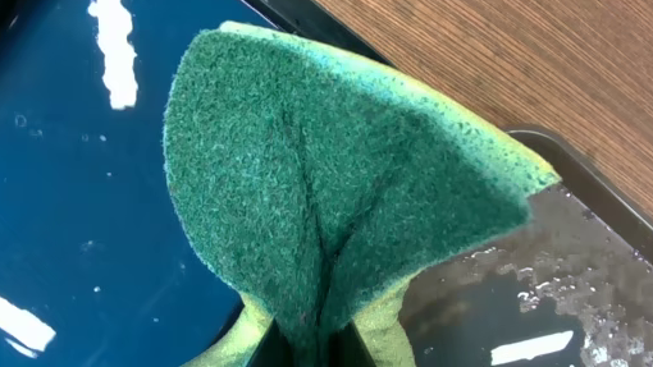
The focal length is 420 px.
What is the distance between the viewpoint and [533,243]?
254 mm

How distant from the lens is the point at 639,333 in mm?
274

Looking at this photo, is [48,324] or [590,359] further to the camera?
[590,359]

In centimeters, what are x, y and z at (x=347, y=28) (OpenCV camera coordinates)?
(0.9, -6.9, 18.5)

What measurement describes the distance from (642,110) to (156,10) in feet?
0.949

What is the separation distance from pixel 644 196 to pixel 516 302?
0.358 feet

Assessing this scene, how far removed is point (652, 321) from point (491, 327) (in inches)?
4.53

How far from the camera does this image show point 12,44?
0.194m

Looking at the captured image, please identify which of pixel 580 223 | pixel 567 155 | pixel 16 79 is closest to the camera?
pixel 16 79

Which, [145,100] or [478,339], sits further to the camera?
[478,339]

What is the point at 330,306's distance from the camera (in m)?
0.093

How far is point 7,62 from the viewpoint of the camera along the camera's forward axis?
7.63 inches

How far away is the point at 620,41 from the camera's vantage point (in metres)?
0.255

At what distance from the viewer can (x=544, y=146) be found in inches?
9.36

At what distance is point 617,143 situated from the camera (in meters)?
0.261

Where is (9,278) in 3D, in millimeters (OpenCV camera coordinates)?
(-160, 48, 203)

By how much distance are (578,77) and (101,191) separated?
0.277m

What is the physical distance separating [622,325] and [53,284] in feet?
1.118

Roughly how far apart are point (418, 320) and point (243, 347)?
159mm

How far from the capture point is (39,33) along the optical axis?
19.5 centimetres

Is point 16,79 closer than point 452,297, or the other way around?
point 16,79

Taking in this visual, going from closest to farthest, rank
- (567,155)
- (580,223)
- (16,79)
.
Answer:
(16,79) < (567,155) < (580,223)

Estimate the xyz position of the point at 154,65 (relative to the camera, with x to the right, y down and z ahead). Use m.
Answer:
(-0.086, -0.059, 0.206)
